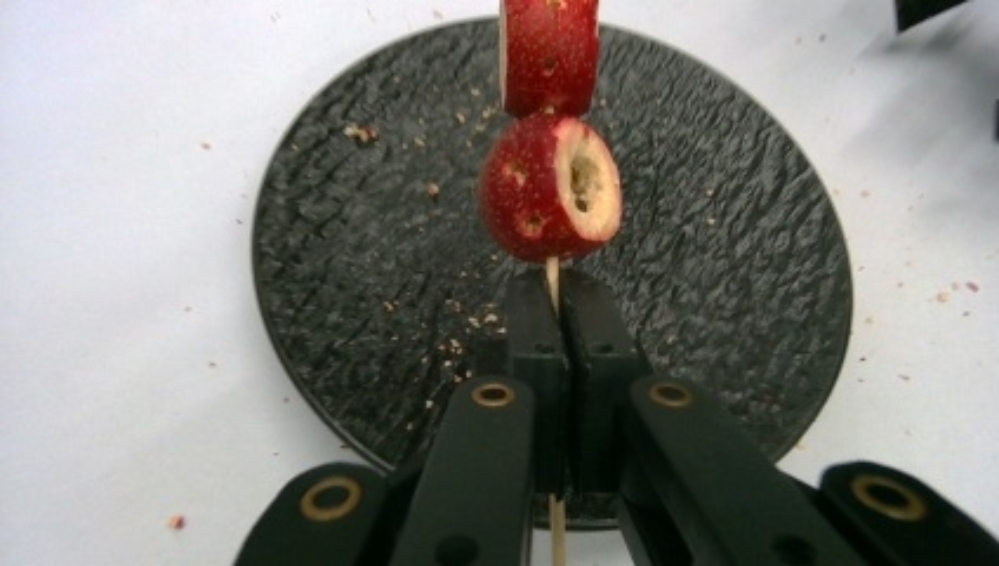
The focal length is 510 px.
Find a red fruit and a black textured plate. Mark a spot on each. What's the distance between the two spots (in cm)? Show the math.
Red fruit: at (550, 187), depth ≈ 7.8 cm
Black textured plate: at (382, 267), depth ≈ 17.6 cm
Difference across the image ≈ 4.9 cm
Depth difference = 17.6 − 7.8 = 9.8 cm
Straight-line distance = √(difference across the image² + depth difference²) = √(4.9² + 9.8²) = 11.0 cm
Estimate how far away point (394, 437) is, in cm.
14.3
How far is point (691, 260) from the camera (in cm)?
19.1
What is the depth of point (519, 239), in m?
0.084
